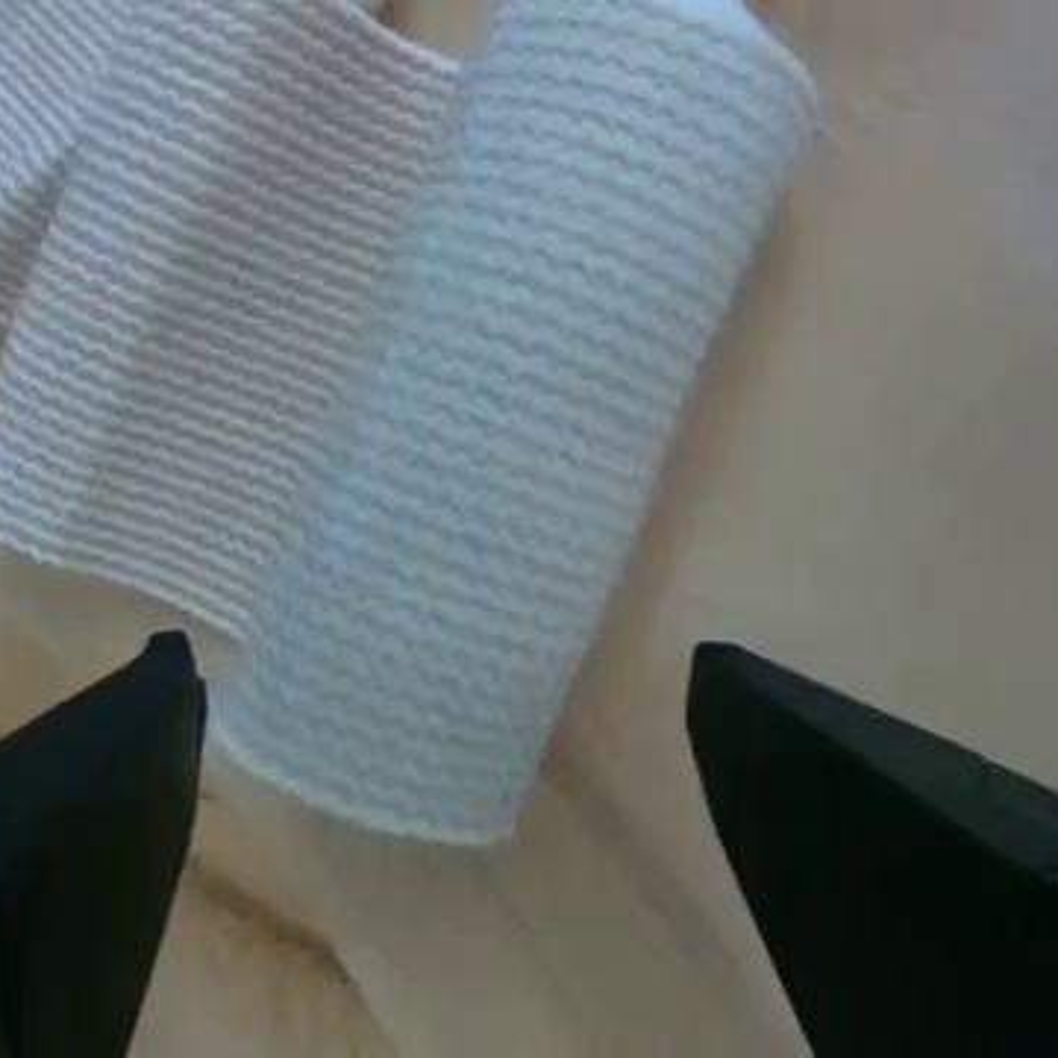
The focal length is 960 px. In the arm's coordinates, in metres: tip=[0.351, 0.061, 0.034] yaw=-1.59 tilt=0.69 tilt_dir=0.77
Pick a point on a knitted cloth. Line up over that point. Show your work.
Knitted cloth: at (351, 263)
Where the gripper would land: (534, 676)
Error right in the image ≈ -0.036 m
Error up in the image ≈ 0.066 m
Image right, in the arm's axes = (cos(yaw), sin(yaw)) = (cos(-1.59), sin(-1.59)) = (-0.019, -1.000)
Image up, in the arm's axes = (-sin(yaw), cos(yaw)) = (1.000, -0.019)
Move = error right × image right + error up × image up = -0.036 × (-0.019, -1.000) + 0.066 × (1.000, -0.019) = (0.067, 0.035) m
New position = tip + move = (0.351, 0.061) + (0.067, 0.035) = (0.418, 0.096) m
Length of the move = √(0.067² + 0.035²) = 0.076 m
Lined up already (within 0.02 m)? 0.076 ≥ 0.02, so no
